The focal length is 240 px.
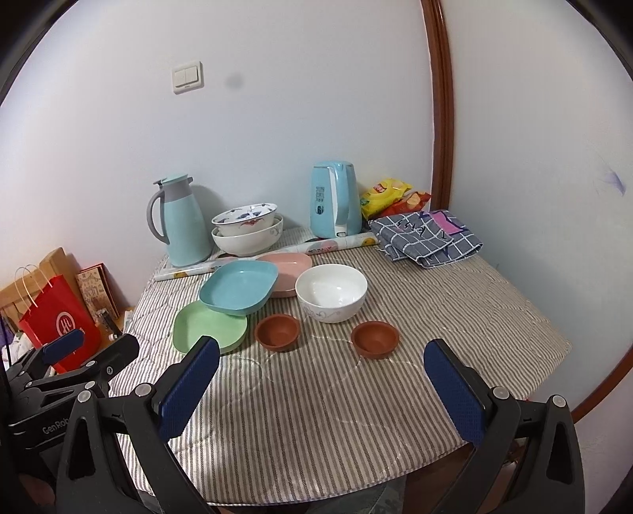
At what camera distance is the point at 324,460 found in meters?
0.219

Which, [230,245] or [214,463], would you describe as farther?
[230,245]

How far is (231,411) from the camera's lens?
0.274 meters

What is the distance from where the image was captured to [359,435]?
0.806ft

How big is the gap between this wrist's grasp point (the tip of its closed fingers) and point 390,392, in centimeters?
22.9

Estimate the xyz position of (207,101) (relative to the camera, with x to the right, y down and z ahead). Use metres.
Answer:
(-0.312, -0.461, 0.495)

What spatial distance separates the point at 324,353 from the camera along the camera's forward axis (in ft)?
1.169

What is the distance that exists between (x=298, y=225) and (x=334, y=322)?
443 millimetres

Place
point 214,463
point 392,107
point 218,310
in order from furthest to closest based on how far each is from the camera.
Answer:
point 392,107 → point 218,310 → point 214,463

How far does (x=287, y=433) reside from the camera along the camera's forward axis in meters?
0.252

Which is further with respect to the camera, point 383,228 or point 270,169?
point 270,169

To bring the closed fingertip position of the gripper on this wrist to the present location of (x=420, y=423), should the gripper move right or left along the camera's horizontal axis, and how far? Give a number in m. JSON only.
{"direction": "right", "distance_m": 0.126}

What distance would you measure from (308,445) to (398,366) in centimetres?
17.1

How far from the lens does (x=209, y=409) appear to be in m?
0.274

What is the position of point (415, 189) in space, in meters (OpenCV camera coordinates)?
(0.342, -0.289, 0.801)

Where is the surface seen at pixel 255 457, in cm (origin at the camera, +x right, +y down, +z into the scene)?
(-7.9, 22.7, 22.1)

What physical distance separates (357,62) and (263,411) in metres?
0.867

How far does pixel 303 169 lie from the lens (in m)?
0.673

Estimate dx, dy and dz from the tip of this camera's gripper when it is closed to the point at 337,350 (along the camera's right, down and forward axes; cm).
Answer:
(2.3, 8.8, 23.1)

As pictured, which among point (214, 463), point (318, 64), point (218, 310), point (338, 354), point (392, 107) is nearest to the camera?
point (214, 463)

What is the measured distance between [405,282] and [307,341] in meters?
0.247

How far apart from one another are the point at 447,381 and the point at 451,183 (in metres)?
0.865

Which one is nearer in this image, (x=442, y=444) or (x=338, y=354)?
(x=442, y=444)

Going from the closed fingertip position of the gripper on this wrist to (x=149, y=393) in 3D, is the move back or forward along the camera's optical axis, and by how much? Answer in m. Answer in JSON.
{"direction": "back", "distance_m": 0.068}

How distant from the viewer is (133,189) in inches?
21.50

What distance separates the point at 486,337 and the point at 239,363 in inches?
16.41

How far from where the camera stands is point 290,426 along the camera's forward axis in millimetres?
260
